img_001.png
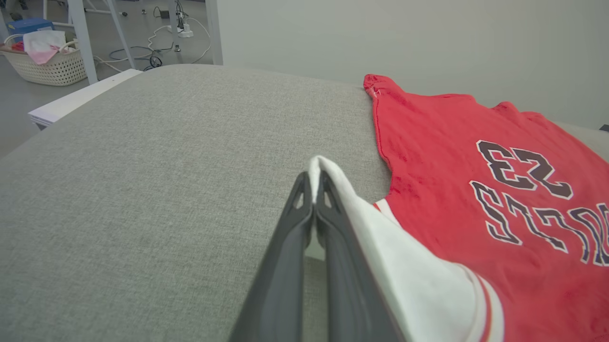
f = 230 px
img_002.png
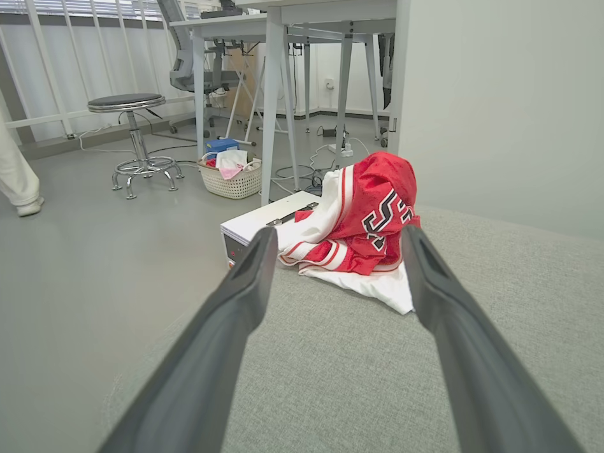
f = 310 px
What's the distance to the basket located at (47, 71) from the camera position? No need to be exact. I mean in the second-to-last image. 89 cm
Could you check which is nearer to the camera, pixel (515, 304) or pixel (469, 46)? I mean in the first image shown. pixel (515, 304)
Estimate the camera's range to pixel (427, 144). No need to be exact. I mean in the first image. 26 cm
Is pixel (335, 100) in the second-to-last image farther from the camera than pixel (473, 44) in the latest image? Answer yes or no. no
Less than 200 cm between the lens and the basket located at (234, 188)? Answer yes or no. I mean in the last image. yes
